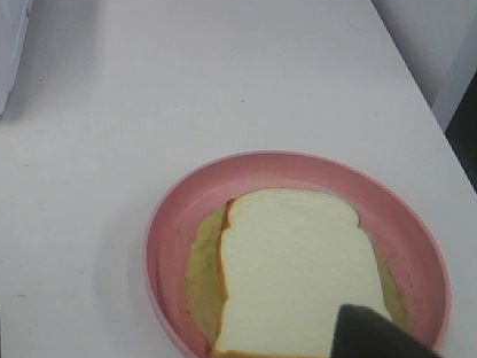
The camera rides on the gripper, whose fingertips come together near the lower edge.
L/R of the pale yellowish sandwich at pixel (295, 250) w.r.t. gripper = Right.
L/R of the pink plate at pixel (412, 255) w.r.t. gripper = Right.
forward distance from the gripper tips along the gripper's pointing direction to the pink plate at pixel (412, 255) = 26.5 cm.
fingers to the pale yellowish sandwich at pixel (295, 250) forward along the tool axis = 23.5 cm.
